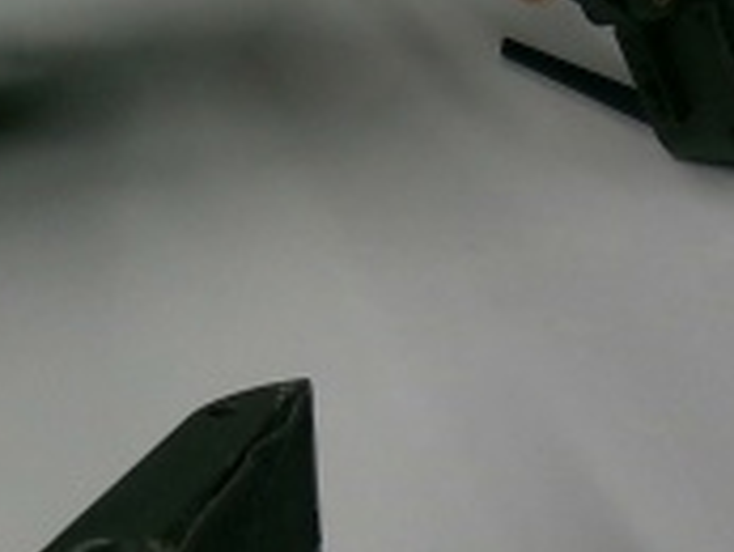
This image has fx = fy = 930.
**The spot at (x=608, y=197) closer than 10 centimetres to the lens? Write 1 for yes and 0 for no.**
0

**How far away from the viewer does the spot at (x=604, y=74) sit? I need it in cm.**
Close to 26 centimetres.

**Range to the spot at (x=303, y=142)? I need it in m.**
Its depth is about 0.28 metres.

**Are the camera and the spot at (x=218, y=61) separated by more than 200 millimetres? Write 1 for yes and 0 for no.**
1

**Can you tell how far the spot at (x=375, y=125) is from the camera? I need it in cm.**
28 centimetres, roughly.

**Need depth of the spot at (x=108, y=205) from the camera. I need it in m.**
That's 0.29 metres.

